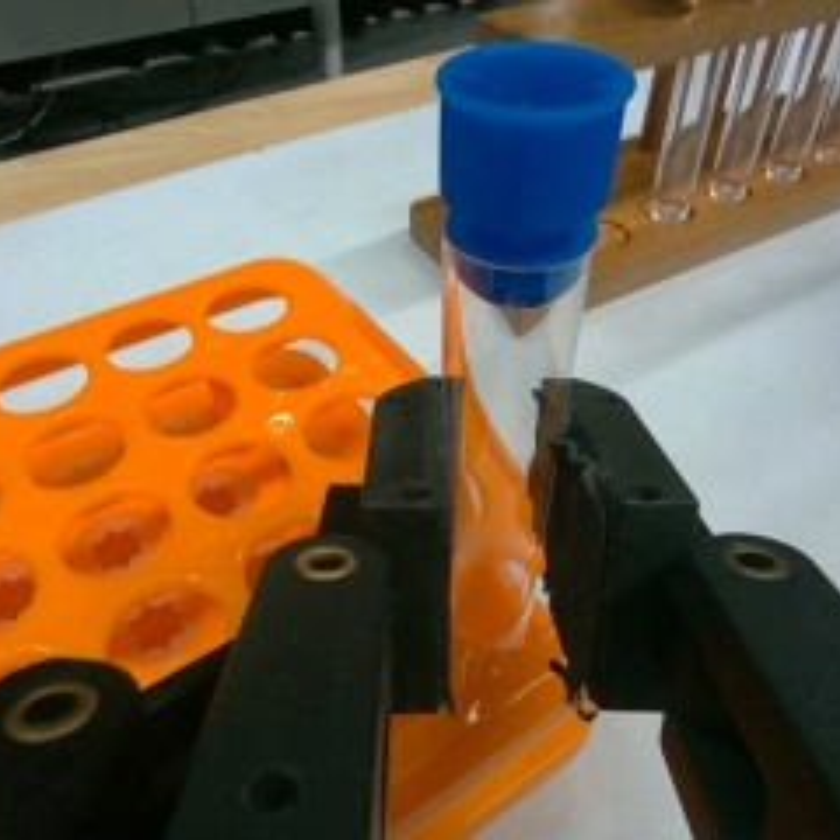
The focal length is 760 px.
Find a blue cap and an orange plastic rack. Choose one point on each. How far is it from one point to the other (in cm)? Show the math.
Blue cap: pixel (533, 96), depth ≈ 5.7 cm
Orange plastic rack: pixel (29, 509), depth ≈ 12.9 cm
Offset in the image plane ≈ 8.5 cm
Depth offset = 12.9 - 5.7 = 7.2 cm
Total distance = √(offset in the image plane² + depth offset²) = √(8.5² + 7.2²) = 11.1 cm
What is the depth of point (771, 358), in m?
0.234
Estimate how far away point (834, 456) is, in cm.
20.5
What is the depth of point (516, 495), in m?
0.082
